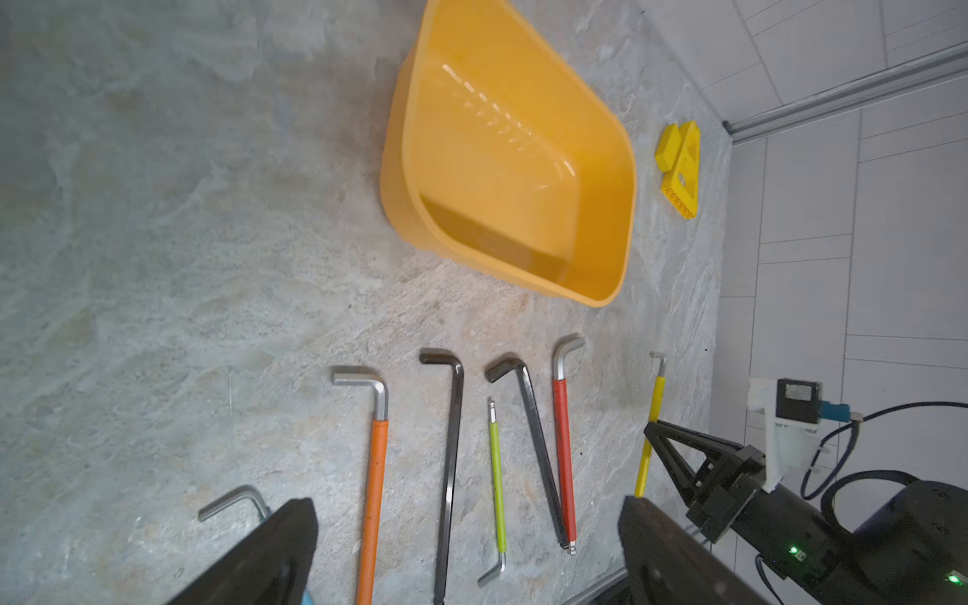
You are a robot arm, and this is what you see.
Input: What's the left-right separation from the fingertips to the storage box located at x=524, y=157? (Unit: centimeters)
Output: 5.2 centimeters to the right
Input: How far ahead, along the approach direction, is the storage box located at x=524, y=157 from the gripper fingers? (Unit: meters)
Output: approximately 0.286 meters
